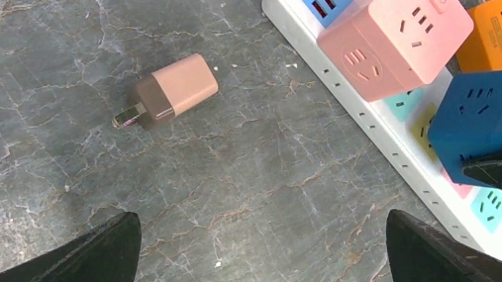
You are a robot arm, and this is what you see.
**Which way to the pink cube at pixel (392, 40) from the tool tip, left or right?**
Right.

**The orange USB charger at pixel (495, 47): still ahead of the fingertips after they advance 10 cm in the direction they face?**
Yep.

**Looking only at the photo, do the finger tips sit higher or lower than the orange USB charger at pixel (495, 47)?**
Lower.

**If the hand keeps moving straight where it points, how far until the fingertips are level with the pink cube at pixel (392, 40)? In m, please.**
0.126 m.

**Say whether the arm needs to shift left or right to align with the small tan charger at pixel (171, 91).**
Left.

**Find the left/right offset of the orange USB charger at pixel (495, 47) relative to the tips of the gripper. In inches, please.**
Right: 7.6 in.

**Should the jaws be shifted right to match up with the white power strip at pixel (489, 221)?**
Yep.

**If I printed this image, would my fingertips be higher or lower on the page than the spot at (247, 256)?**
Higher.

